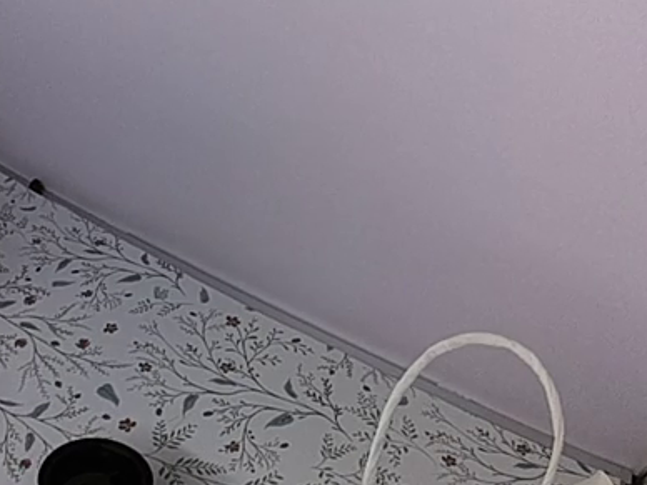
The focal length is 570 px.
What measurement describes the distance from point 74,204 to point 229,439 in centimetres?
49.6

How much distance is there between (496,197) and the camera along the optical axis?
20.76 inches

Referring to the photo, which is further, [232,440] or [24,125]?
[24,125]

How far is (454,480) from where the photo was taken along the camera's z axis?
1.734 feet

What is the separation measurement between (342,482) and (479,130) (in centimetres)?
35.5

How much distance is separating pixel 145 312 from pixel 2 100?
0.49m

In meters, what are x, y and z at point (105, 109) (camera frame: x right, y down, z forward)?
(-0.295, -0.182, 0.720)

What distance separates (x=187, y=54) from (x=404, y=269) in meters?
0.35

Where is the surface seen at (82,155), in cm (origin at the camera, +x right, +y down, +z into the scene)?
(-35.7, -12.9, 78.5)

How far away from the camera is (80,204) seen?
32.80 inches

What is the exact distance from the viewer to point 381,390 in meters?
0.62

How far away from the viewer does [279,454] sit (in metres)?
0.53

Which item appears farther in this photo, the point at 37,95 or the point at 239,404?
the point at 37,95

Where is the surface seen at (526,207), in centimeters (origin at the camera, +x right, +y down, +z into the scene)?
(19.3, -3.3, 51.7)

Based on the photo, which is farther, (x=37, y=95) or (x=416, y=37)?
(x=37, y=95)

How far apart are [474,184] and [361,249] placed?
0.503 ft

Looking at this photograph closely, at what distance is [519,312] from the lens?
0.57 metres

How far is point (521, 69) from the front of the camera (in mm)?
464

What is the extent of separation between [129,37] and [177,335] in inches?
14.62

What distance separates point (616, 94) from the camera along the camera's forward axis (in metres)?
0.43

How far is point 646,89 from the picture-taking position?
418 millimetres

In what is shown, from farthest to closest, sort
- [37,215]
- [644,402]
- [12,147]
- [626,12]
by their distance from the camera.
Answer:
[12,147] → [37,215] → [644,402] → [626,12]

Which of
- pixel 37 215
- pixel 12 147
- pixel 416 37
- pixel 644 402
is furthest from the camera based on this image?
pixel 12 147
